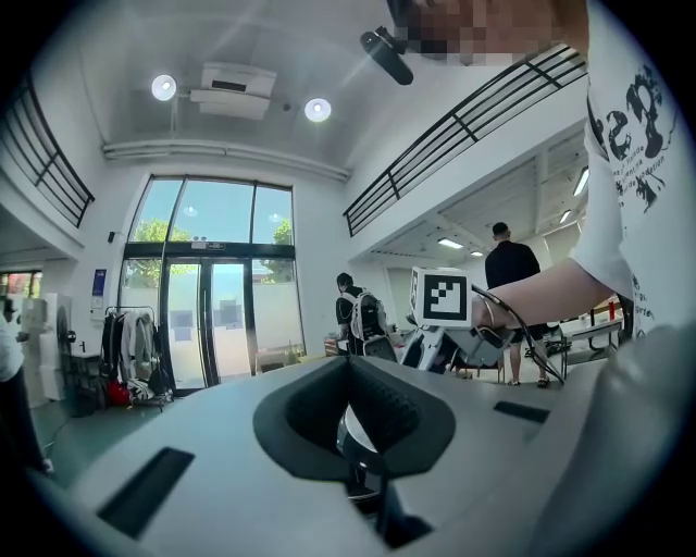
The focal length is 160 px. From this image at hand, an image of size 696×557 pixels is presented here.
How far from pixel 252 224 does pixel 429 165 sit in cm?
426.9

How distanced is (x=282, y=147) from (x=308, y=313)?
190.45 inches

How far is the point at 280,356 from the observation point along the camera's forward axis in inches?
114.06

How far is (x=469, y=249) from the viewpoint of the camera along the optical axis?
17.594 feet

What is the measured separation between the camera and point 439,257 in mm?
6329

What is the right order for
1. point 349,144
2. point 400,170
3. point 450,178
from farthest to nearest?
point 349,144 → point 400,170 → point 450,178

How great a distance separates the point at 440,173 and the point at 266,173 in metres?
4.388

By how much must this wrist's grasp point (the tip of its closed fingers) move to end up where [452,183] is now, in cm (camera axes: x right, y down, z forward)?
(170.9, -163.5, 210.7)

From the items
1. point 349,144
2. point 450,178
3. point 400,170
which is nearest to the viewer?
point 450,178

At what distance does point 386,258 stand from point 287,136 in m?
5.004

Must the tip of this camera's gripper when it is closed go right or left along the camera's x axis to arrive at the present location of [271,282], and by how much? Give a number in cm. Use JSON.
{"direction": "left", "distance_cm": 186.6}

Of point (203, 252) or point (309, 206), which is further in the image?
point (309, 206)

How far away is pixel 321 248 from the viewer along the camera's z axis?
433.7cm

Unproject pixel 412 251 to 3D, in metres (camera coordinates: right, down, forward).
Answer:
(2.214, -0.938, 5.435)

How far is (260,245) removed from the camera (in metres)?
3.729

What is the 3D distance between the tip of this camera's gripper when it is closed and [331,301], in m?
4.068

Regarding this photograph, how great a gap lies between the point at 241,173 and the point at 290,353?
16.175ft

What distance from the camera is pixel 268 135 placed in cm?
360.4

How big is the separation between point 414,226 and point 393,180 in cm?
120.1

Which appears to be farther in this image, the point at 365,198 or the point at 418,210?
the point at 365,198

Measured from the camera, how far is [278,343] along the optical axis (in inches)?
134.96

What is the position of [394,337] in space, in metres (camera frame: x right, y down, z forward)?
(1.250, 1.634, 4.296)

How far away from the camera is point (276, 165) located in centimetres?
410.6

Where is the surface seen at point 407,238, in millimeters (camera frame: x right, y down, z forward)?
(1606, -1104, 4302)

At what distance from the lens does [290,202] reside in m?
4.503

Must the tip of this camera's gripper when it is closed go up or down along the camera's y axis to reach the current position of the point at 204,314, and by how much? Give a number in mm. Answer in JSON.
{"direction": "down", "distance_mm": 728}

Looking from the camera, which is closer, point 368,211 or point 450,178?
point 450,178
